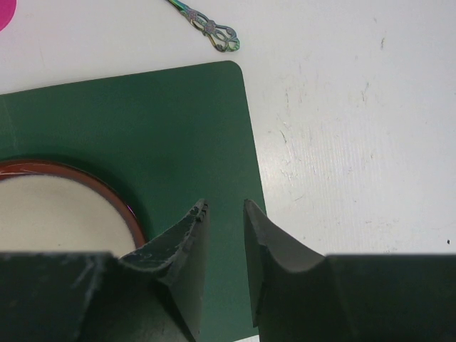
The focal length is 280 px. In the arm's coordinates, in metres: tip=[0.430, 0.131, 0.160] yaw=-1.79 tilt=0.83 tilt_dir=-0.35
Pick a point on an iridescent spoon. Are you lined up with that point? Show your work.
Iridescent spoon: pixel (222, 37)
Going straight down, the gripper lands at: (207, 181)
Gap right in the picture ≈ 0.014 m
Gap up in the picture ≈ 0.144 m
Picture right, in the arm's axes = (cos(yaw), sin(yaw)) = (cos(-1.79), sin(-1.79)) = (-0.217, -0.976)
Picture up, in the arm's axes = (-sin(yaw), cos(yaw)) = (0.976, -0.217)
Move = gap right × picture right + gap up × picture up = 0.014 × (-0.217, -0.976) + 0.144 × (0.976, -0.217) = (0.138, -0.045) m
New position = tip + move = (0.430, 0.131) + (0.138, -0.045) = (0.568, 0.086) m
Distance to move = √(0.138² + (-0.045)²) = 0.145 m
Lined up (within 0.02 m)? 0.145 ≥ 0.02, so no
